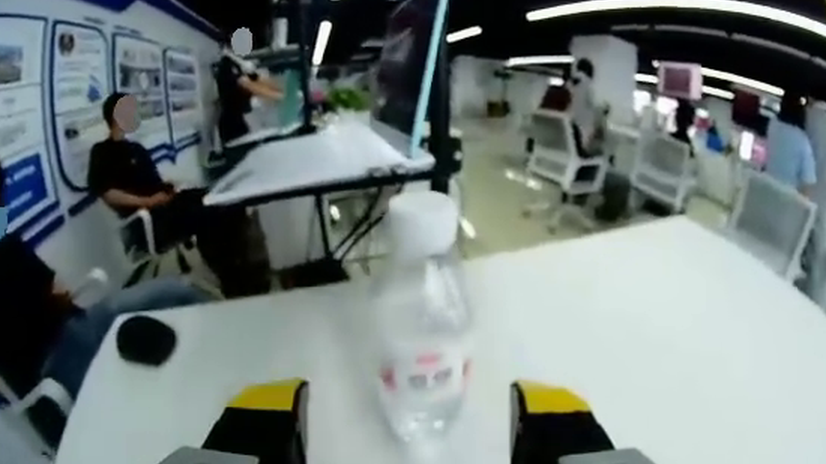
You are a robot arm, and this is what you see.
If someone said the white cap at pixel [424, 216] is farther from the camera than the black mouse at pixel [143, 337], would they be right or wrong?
wrong

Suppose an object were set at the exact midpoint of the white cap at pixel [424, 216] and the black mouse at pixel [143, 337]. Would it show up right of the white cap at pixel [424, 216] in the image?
no

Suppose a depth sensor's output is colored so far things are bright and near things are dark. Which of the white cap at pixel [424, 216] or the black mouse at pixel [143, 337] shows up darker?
the white cap

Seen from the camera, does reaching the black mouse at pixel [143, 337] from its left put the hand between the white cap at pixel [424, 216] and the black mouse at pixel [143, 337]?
no

